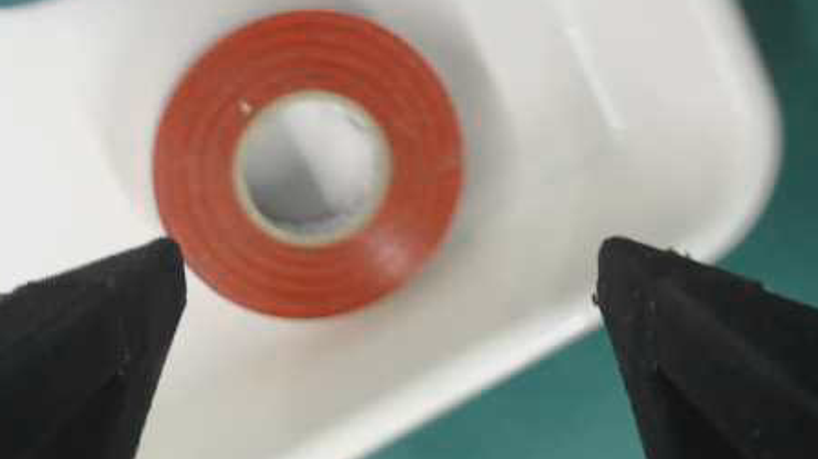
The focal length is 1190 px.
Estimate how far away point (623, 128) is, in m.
0.309
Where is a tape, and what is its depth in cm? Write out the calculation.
Location: (355, 251)
Edge pixels: (154, 164), (462, 164)
Apparent span = 462 − 154 = 308 px
Physical span ≈ 7.3 cm
Distance = focal length × physical span ÷ apparent span = 1190 × 7.3 ÷ 308 = 28.2 cm
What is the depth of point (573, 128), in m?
0.310
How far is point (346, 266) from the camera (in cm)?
28.5
